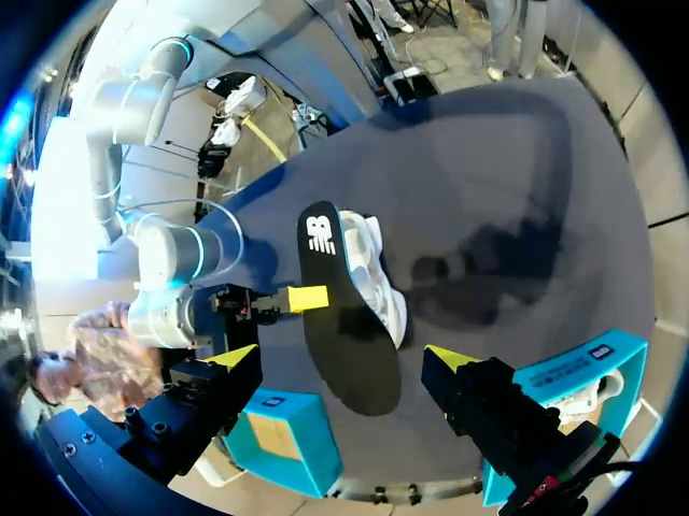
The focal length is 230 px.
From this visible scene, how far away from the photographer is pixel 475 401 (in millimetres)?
55

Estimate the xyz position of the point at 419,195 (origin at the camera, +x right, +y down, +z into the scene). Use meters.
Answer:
(0.156, -0.140, 0.433)

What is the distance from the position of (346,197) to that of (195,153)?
2.465m

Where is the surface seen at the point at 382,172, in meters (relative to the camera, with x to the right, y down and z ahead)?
(0.088, -0.200, 0.468)

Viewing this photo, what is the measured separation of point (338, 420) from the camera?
0.495 meters

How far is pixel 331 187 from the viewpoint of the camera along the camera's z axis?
20.67 inches

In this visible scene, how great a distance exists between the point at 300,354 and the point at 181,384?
0.529 m

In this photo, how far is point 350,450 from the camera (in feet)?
1.557

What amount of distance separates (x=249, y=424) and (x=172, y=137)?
264.4 centimetres

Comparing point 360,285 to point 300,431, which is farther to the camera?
point 300,431

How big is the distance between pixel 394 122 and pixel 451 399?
21.79 inches

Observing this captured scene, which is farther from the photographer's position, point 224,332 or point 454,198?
point 454,198

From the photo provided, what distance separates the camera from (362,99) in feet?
2.366

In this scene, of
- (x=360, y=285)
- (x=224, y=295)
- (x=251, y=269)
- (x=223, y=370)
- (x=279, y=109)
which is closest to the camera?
(x=223, y=370)

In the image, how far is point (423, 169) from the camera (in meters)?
0.429

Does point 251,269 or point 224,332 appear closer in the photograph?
point 224,332

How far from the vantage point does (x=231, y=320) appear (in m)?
0.236

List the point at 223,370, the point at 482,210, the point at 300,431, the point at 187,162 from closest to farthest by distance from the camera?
the point at 223,370, the point at 482,210, the point at 300,431, the point at 187,162

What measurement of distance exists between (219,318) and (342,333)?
0.143 meters

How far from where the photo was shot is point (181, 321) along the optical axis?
0.242 meters

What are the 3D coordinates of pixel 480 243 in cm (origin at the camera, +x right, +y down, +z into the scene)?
(26.3, -3.8, 37.8)

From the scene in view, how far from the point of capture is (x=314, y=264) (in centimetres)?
25.4

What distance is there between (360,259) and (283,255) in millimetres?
278
